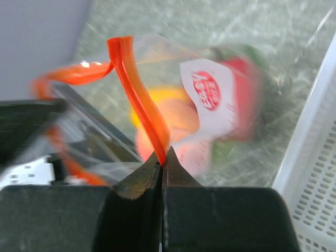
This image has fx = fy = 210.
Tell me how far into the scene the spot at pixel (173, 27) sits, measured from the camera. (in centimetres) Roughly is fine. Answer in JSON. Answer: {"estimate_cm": 43}
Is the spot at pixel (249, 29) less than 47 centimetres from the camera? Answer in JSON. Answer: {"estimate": true}
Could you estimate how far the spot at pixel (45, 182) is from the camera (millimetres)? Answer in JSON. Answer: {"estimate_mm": 389}
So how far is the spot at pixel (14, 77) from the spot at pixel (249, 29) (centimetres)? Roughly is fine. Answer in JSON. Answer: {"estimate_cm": 57}
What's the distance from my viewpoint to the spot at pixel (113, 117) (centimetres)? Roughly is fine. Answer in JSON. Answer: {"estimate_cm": 52}
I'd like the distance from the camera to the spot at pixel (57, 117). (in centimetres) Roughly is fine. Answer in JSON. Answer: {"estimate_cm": 20}
